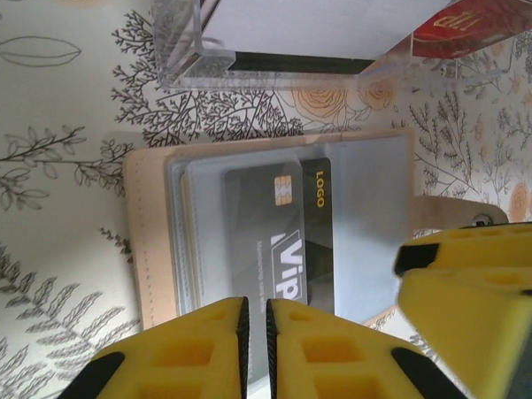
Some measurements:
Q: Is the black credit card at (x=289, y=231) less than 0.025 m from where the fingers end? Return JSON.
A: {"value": false}
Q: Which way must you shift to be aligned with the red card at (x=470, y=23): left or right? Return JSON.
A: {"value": "right"}
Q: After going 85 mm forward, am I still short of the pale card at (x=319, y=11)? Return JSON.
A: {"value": false}
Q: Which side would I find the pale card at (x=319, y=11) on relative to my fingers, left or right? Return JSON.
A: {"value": "right"}
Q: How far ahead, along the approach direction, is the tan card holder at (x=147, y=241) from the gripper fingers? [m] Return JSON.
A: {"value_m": 0.028}
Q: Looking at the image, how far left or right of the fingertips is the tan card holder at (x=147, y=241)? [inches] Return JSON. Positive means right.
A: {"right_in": -1.5}
